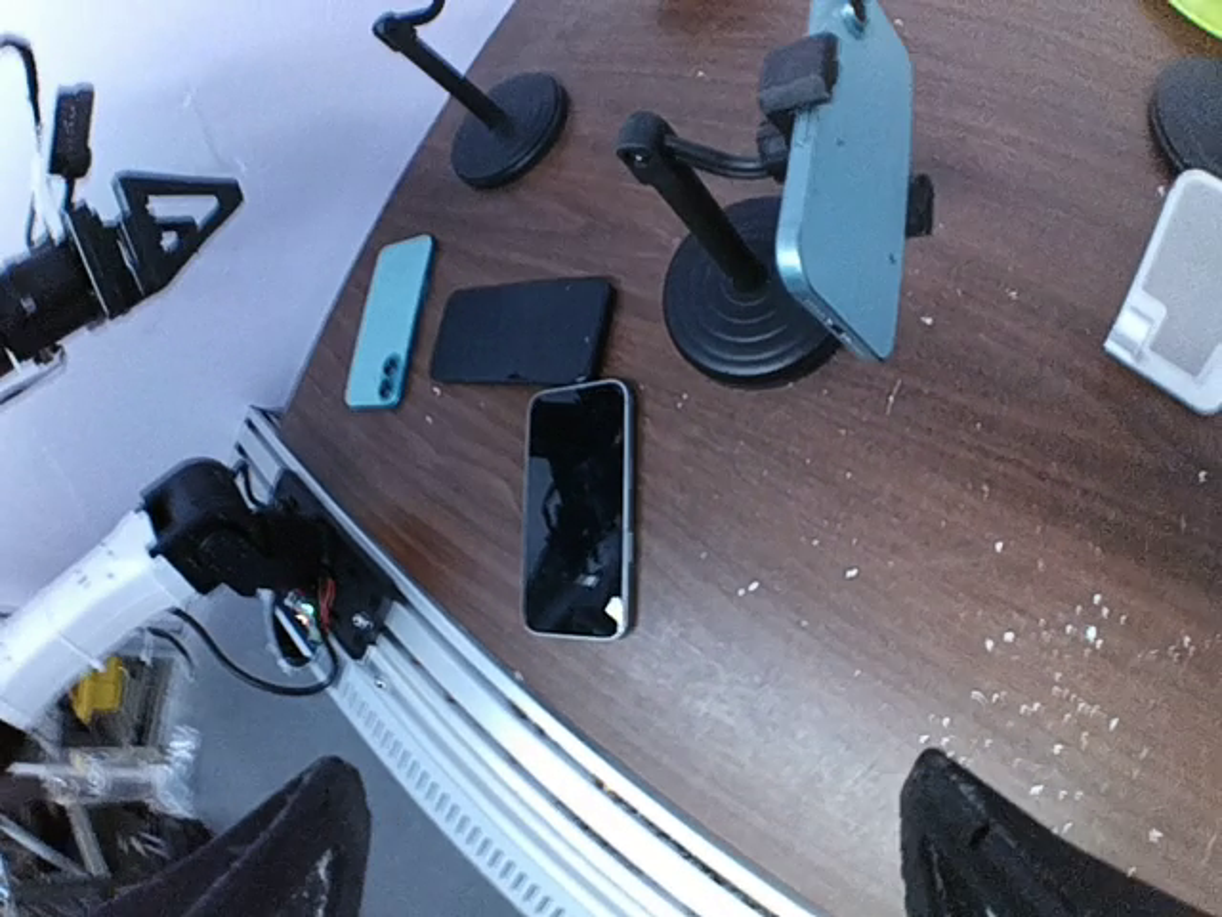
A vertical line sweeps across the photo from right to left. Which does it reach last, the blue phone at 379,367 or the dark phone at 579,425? the blue phone
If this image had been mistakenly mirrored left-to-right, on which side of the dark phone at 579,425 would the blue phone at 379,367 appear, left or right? right
